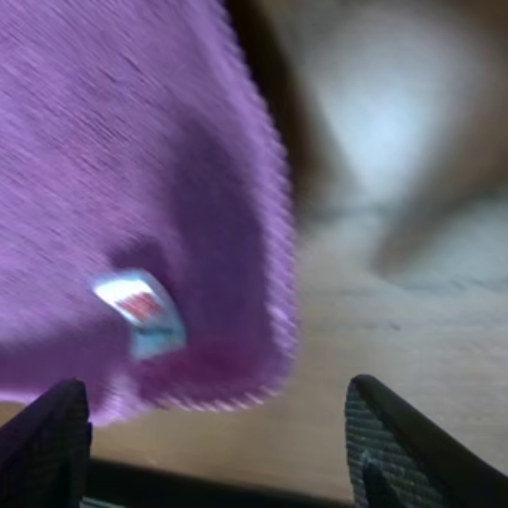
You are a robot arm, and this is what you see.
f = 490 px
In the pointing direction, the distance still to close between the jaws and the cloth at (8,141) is 4 cm.
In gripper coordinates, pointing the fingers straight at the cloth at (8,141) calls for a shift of 5 cm left and 4 cm up.
